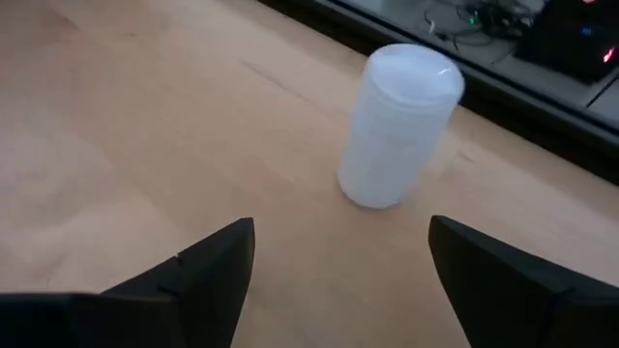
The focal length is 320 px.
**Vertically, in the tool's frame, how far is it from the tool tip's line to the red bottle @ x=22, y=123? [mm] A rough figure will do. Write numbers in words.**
not in the image

